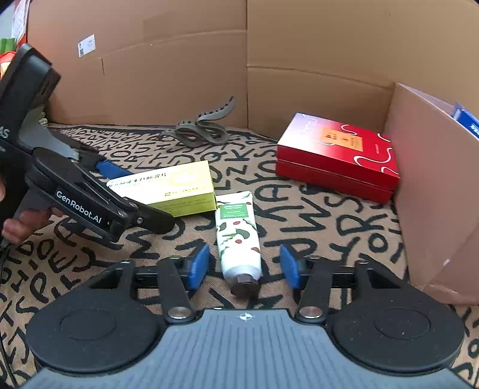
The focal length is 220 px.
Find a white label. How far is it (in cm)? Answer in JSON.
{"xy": [87, 45], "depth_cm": 33.8}
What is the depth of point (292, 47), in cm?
26.7
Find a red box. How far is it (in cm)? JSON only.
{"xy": [345, 158], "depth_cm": 21.2}
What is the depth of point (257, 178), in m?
0.251
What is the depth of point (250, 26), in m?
0.267
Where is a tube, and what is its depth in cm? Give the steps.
Position in the image: (236, 232)
Endpoints: (218, 248), (259, 242)
Span in the image = sqrt((259 - 218)**2 + (248 - 242)**2) = 41 px
Real span ~ 2.6 cm
Depth = focal length * real span / span in the image = 220 * 2.6 / 41 = 14.0 cm
